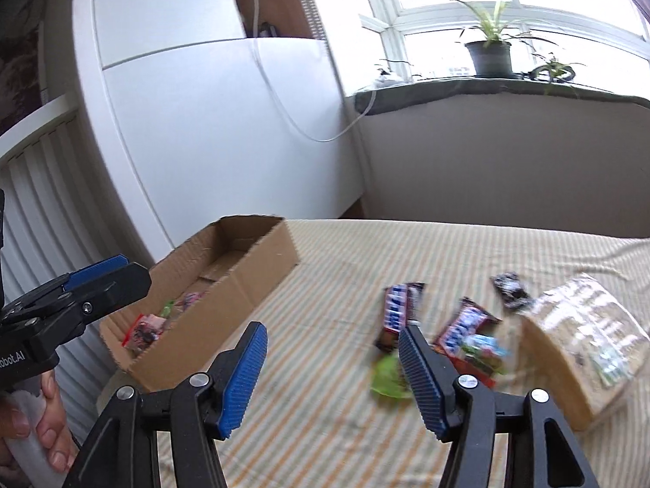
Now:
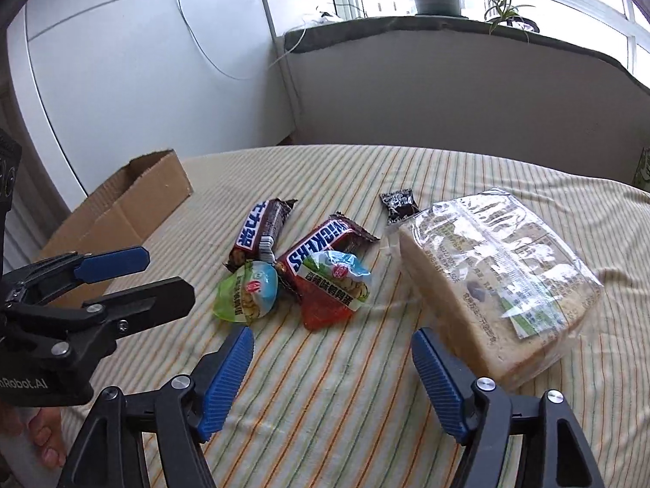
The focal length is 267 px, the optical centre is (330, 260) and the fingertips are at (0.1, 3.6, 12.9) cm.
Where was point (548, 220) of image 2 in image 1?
[614, 291]
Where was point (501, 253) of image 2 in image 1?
[596, 331]
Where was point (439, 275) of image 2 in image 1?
[558, 351]
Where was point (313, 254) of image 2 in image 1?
[464, 338]
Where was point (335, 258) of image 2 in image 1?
[481, 341]
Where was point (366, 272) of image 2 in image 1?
[502, 351]
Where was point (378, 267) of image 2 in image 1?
[506, 345]
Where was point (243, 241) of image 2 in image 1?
[391, 324]
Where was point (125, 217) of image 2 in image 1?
[240, 285]
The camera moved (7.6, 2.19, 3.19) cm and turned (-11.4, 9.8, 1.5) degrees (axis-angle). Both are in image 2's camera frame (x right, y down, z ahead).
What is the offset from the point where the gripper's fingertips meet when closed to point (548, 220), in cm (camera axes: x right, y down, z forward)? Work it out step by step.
Same point in image 1: (614, 291)
Lens distortion: too large to triangulate
Estimated depth: about 16.5 cm
Right of the camera: about 18.2 cm
Down from the camera: about -3.4 cm
Offset = (right, down, depth) - fingertips = (18.2, -3.4, 16.5) - (0.1, 3.6, 12.9) = (18.1, -7.0, 3.6) cm
Would closing now pinch that exact spot? no
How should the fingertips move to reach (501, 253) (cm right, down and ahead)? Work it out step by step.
Same point in image 1: (596, 331)
Lens distortion: too large to triangulate
Estimated depth: about 11.0 cm
Right of the camera: about 8.3 cm
Down from the camera: about -0.4 cm
Offset = (right, down, depth) - fingertips = (8.3, -0.4, 11.0) - (0.1, 3.6, 12.9) = (8.2, -4.0, -1.9) cm
Would closing now pinch that exact spot? no
